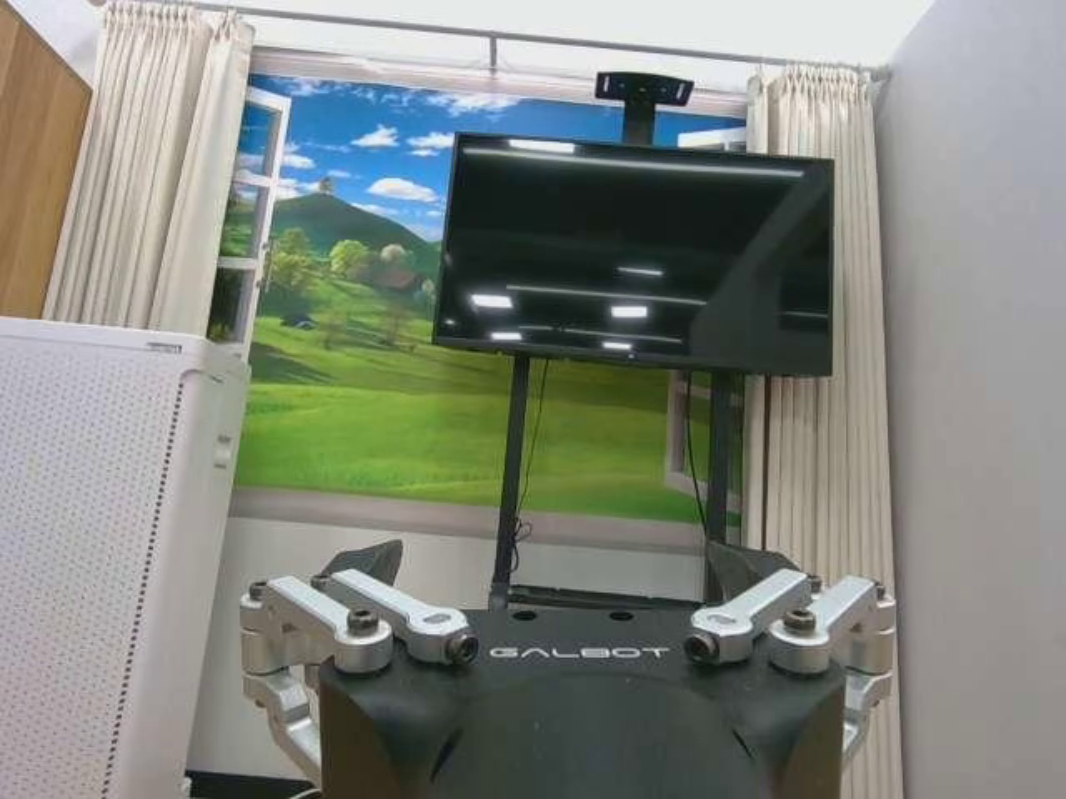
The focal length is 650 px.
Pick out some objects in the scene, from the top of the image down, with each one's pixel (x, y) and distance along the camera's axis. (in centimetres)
black TV stand: [640, 94]; 175.3 cm
cream curtain: [139, 242]; 169.5 cm
black flat-screen television: [557, 248]; 159.9 cm
landscape wall mural: [352, 393]; 178.2 cm
white perforated cabinet: [119, 446]; 126.5 cm
cream curtain: [816, 493]; 162.9 cm

